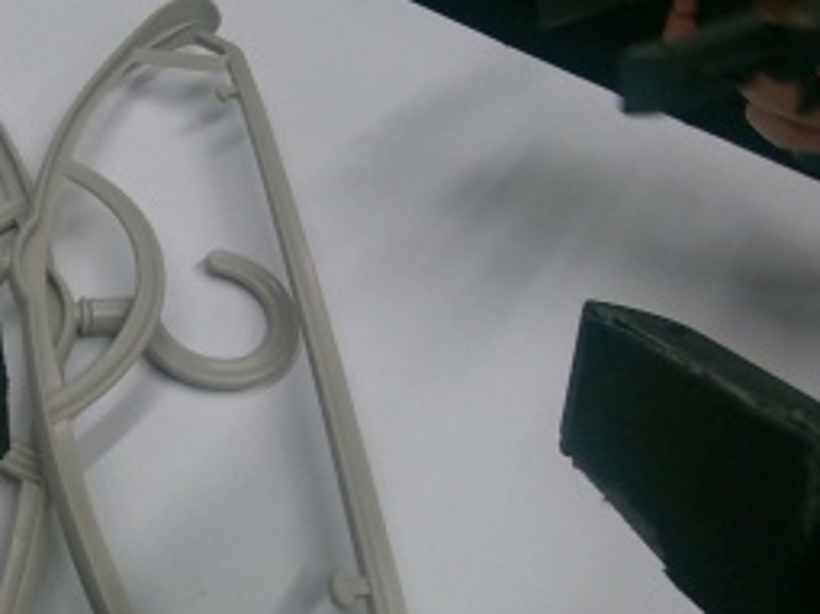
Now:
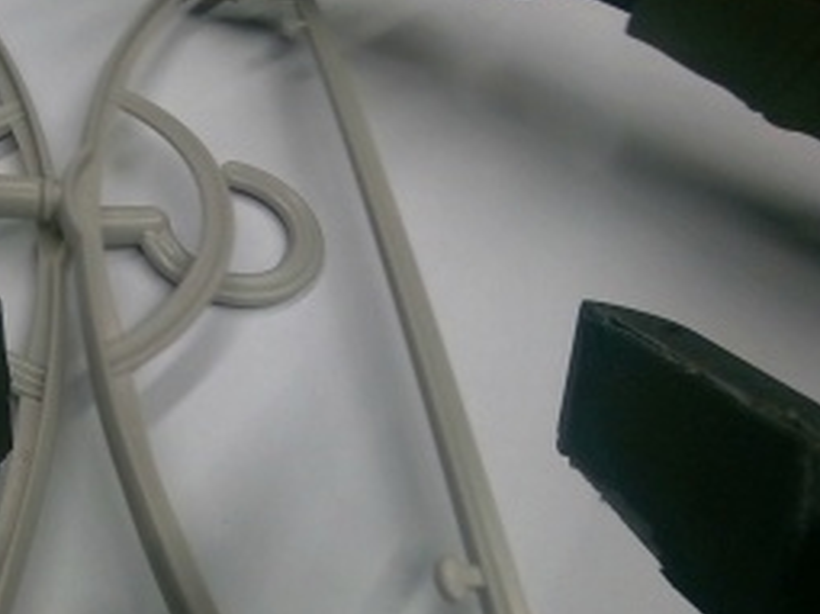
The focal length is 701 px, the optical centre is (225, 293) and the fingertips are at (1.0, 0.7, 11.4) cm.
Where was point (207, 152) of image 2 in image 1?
[140, 213]
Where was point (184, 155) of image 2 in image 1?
[120, 217]
